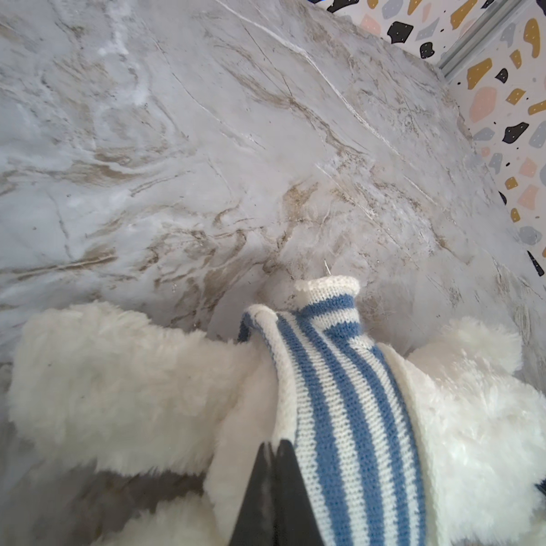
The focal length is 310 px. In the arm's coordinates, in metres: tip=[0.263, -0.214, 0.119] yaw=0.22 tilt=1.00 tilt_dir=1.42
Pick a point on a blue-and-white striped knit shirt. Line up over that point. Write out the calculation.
Blue-and-white striped knit shirt: pixel (342, 414)
Where the gripper would land: (244, 461)
Offset right in the image ≈ 0.029 m
Offset up in the image ≈ 0.014 m
Image right, in the arm's axes = (cos(yaw), sin(yaw)) = (cos(0.22), sin(0.22)) = (0.976, 0.218)
Image up, in the arm's axes = (-sin(yaw), cos(yaw)) = (-0.218, 0.976)
Move = offset right × image right + offset up × image up = 0.029 × (0.976, 0.218) + 0.014 × (-0.218, 0.976) = (0.025, 0.020) m
New position = tip + move = (0.263, -0.214) + (0.025, 0.020) = (0.288, -0.194) m
Distance to move = √(0.025² + 0.020²) = 0.032 m
Lined up to begin with (within 0.02 m)? 0.032 ≥ 0.02, so no
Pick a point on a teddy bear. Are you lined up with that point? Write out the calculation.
Teddy bear: pixel (427, 440)
Where the gripper would land: (244, 461)
Offset right in the image ≈ 0.073 m
Offset up in the image ≈ 0.006 m
Image right, in the arm's axes = (cos(yaw), sin(yaw)) = (cos(0.22), sin(0.22)) = (0.976, 0.218)
Image up, in the arm's axes = (-sin(yaw), cos(yaw)) = (-0.218, 0.976)
Move = offset right × image right + offset up × image up = 0.073 × (0.976, 0.218) + 0.006 × (-0.218, 0.976) = (0.070, 0.022) m
New position = tip + move = (0.263, -0.214) + (0.070, 0.022) = (0.333, -0.192) m
Distance to move = √(0.070² + 0.022²) = 0.073 m
Lined up (within 0.02 m)? 0.073 ≥ 0.02, so no
